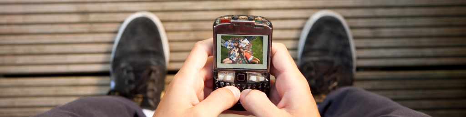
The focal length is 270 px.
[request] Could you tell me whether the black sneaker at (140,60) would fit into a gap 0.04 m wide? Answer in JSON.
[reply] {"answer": false}
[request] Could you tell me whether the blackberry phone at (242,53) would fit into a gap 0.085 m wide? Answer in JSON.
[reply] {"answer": true}
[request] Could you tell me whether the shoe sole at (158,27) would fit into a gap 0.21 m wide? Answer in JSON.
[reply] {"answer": true}
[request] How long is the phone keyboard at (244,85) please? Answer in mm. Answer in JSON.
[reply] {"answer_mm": 61}
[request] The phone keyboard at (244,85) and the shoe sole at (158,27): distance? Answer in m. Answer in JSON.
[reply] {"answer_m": 0.276}
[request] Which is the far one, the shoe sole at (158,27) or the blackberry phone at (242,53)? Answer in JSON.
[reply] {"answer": "shoe sole"}
